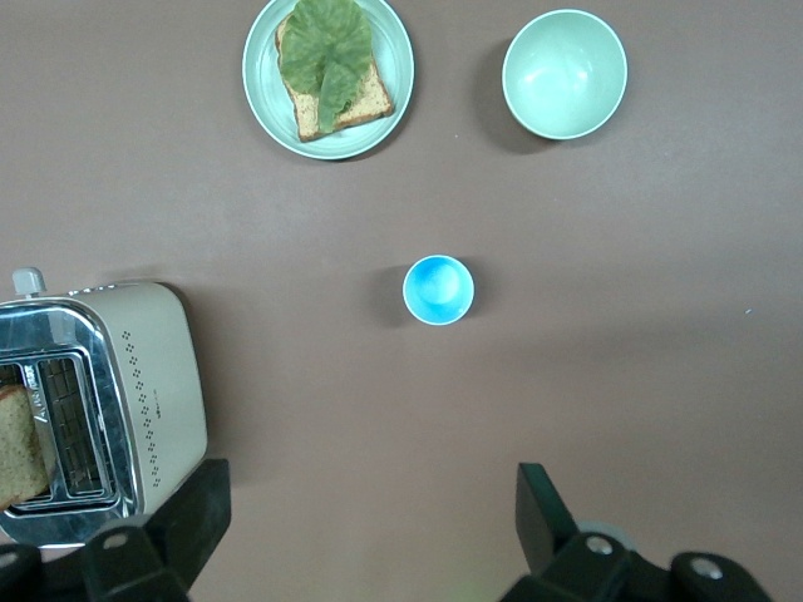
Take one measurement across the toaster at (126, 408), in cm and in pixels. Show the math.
Physical size ≈ 17.9 cm
Edge pixels: (30, 408), (202, 408)
Apparent size = 202 − 30 = 172 px
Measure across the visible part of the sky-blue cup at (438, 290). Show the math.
Physical size ≈ 8.3 cm
Edge pixels: (438, 255), (438, 325)
Apparent size = 325 − 255 = 70 px
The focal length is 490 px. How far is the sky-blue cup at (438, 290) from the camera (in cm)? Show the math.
Depth = focal length × physical size / apparent size = 490 × 8.3 / 70 = 58.1 cm
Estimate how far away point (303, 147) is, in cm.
57.8
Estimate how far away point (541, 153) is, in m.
0.591
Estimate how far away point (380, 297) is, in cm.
62.0
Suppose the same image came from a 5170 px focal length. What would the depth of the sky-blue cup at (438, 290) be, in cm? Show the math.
Depth = focal length × physical size / apparent size = 5170 × 8.3 / 70 = 613.0 cm
